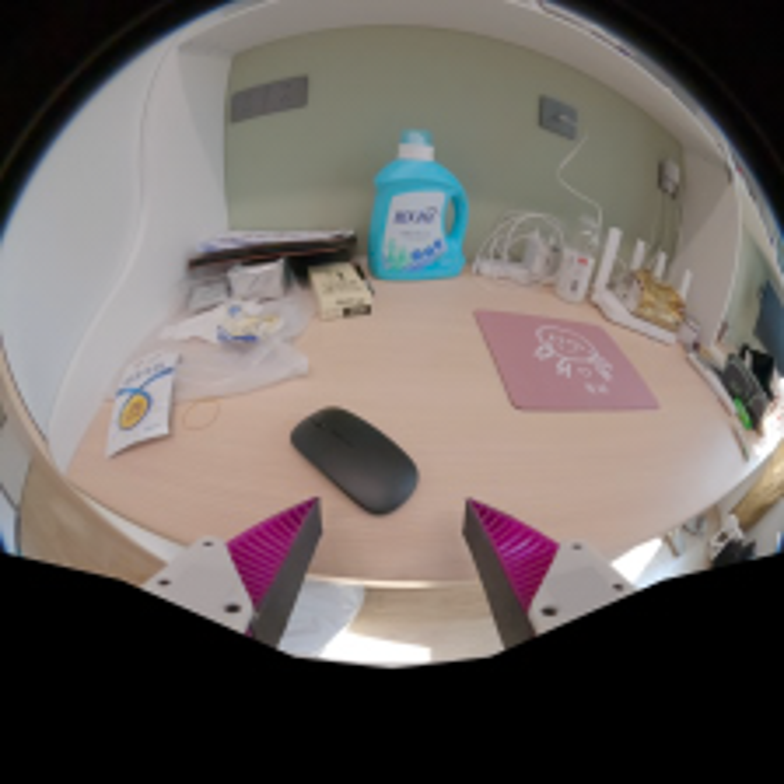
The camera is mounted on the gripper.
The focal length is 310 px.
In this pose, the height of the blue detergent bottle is 10.0 in.
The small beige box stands 1.3 in high.
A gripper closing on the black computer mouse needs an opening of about 2.0 in.
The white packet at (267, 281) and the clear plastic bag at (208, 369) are 7.0 in apart.
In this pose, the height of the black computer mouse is 0.9 in.
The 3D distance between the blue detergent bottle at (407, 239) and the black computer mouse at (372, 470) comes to 15.6 in.
